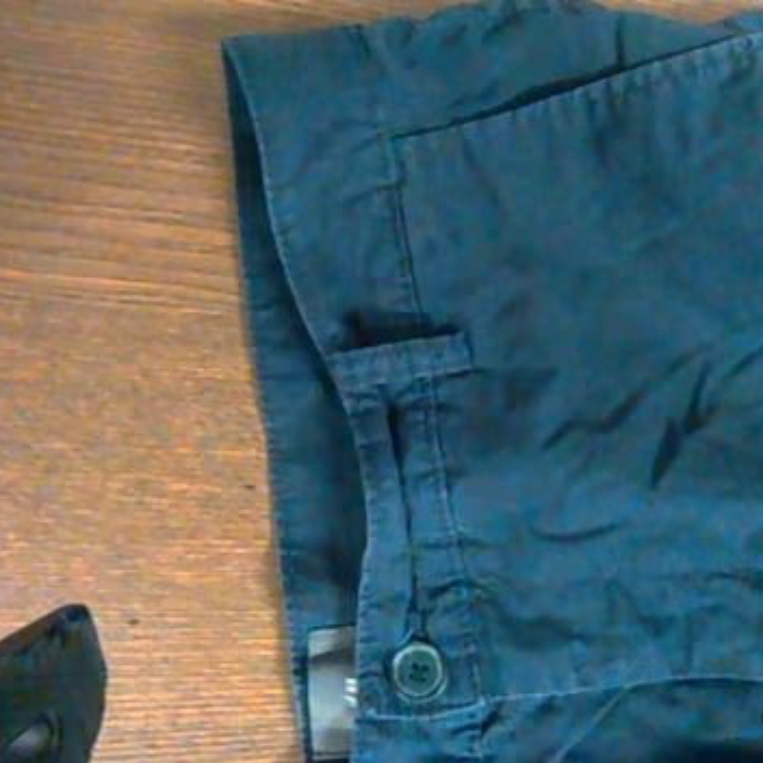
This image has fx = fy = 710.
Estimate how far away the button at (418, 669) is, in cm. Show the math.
Actual span ≈ 1.7 cm
Endpoints: (418, 642), (418, 701)
Span in the image = 701 - 642 = 59 px
Depth = focal length · actual span / span in the image = 710 · 1.7 / 59 = 20.5 cm
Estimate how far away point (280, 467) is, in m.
0.225
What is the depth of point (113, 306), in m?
0.219
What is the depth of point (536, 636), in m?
0.217
